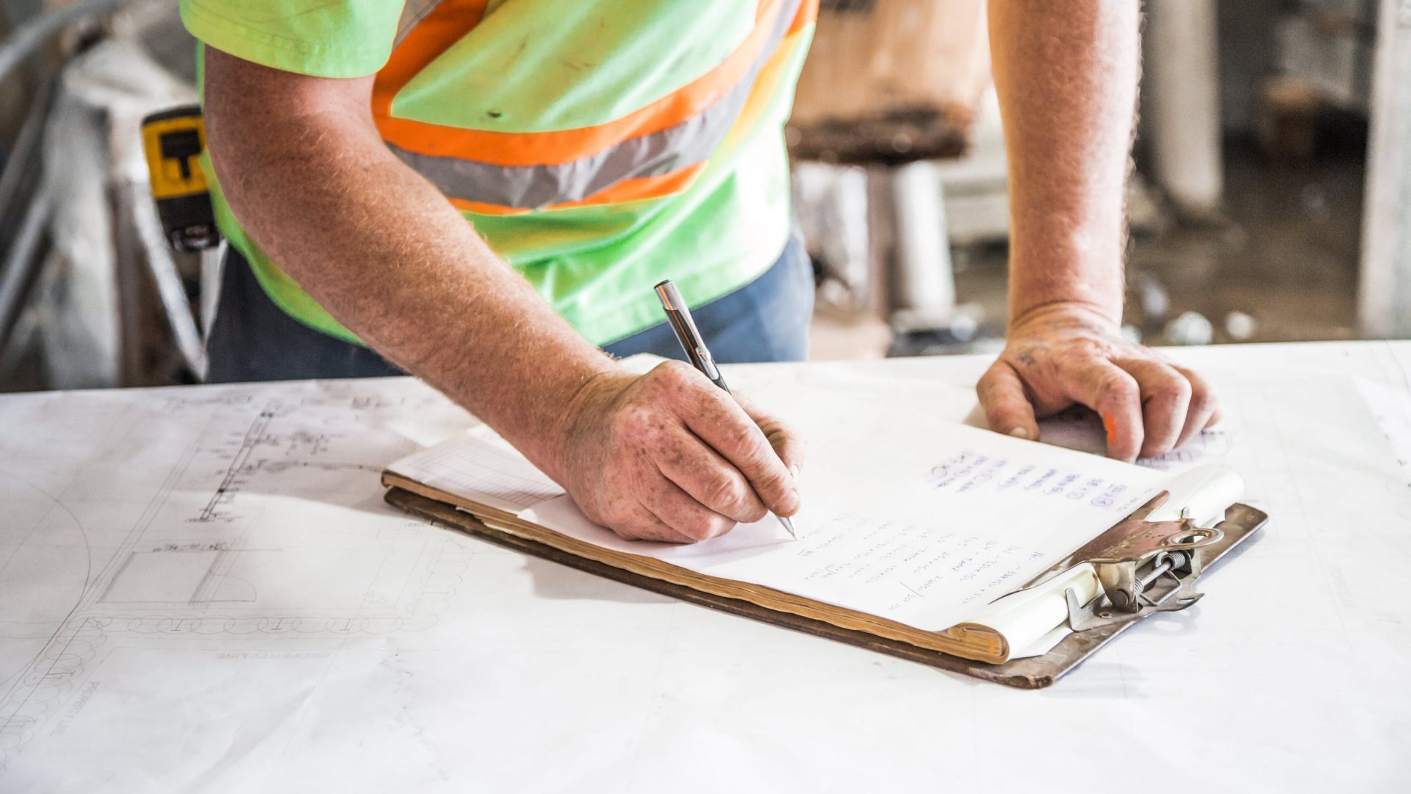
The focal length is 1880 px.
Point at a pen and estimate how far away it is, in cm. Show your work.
Position in the image: (699, 351)
Endpoints: (662, 283), (794, 537)
Span in pixels = √((794 − 662)² + (537 − 283)²) = 286 px
Actual span ≈ 13.5 cm
Distance from the camera = focal length × actual span / span in pixels = 1880 × 13.5 / 286 = 88.7 cm
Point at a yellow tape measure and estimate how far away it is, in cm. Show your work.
Position in the image: (179, 177)
Endpoints: (168, 110), (194, 251)
Span in pixels = √((194 − 168)² + (251 − 110)²) = 143 px
Actual span ≈ 8.3 cm
Distance from the camera = focal length × actual span / span in pixels = 1880 × 8.3 / 143 = 109.1 cm
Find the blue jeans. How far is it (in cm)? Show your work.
Position in the image: (320, 353)
Endpoints: (206, 345), (811, 315)
Span in pixels = √((811 − 206)² + (345 − 315)²) = 606 px
Actual span ≈ 37.2 cm
Distance from the camera = focal length × actual span / span in pixels = 1880 × 37.2 / 606 = 115.4 cm
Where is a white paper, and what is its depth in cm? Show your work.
Position in the image: (900, 513)
Endpoints: (528, 519), (1165, 479)
Span in pixels = √((1165 − 528)² + (519 − 479)²) = 638 px
Actual span ≈ 28.6 cm
Distance from the camera = focal length × actual span / span in pixels = 1880 × 28.6 / 638 = 84.3 cm
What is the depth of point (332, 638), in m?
0.790
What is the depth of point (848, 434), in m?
0.930
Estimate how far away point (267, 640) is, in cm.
79.1
